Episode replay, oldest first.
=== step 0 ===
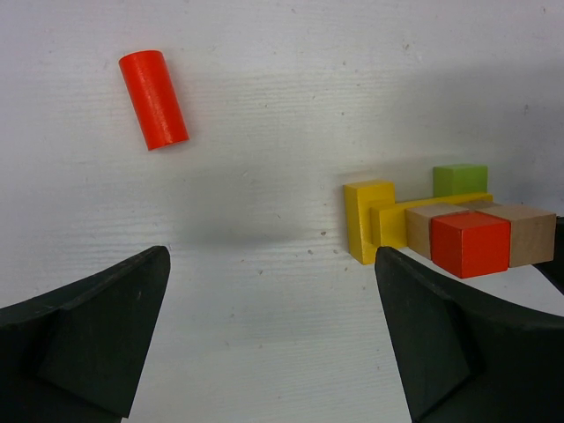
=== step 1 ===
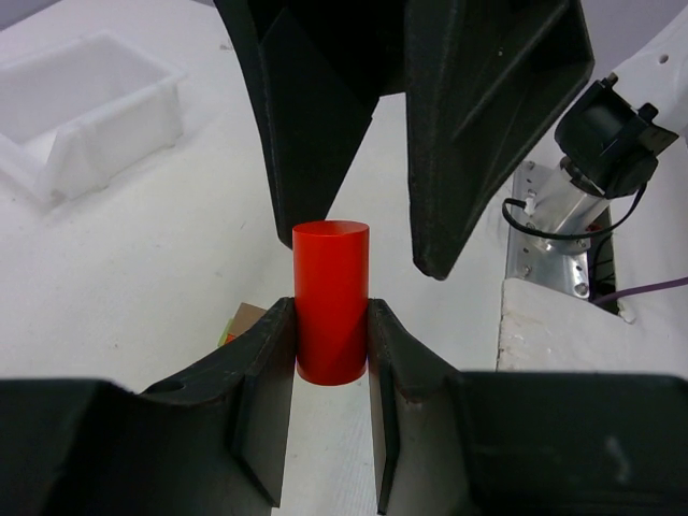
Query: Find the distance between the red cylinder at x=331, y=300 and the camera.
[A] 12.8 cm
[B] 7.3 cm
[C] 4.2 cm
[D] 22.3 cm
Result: A
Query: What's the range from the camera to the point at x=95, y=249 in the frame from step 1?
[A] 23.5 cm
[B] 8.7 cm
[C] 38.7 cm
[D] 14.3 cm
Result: C
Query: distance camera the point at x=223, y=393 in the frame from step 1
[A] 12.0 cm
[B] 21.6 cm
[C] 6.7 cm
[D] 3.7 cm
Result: C
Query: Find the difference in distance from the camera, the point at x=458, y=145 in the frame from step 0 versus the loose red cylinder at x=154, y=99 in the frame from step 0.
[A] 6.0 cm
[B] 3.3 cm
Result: A
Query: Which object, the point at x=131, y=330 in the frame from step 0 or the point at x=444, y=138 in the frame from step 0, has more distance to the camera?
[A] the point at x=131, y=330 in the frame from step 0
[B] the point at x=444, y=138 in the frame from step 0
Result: B
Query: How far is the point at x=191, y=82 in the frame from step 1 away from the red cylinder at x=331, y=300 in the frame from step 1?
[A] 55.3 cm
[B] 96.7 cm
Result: A
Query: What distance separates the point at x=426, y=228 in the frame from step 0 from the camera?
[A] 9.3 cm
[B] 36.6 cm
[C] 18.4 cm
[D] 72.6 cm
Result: C
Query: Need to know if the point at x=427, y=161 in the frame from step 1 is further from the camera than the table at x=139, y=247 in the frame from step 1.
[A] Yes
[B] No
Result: B
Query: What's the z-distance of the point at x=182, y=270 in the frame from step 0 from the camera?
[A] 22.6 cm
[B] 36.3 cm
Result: A
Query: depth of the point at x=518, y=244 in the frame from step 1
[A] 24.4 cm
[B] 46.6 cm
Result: B
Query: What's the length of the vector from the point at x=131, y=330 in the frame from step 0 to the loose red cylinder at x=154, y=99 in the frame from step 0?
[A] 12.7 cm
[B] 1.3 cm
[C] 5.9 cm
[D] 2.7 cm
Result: A
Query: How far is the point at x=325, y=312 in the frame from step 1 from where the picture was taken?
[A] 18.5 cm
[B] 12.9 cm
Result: B
